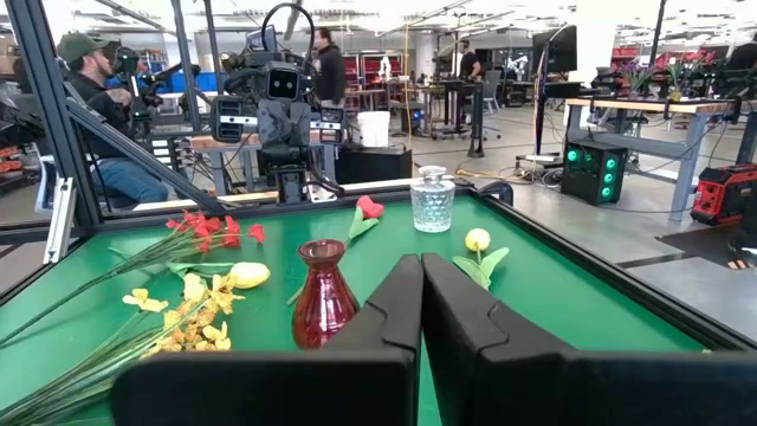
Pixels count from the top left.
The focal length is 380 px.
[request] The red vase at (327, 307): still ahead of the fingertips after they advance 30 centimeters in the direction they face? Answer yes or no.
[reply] no
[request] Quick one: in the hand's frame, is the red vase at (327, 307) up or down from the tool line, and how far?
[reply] down by 14.4 centimeters
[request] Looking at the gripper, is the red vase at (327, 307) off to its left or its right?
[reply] left
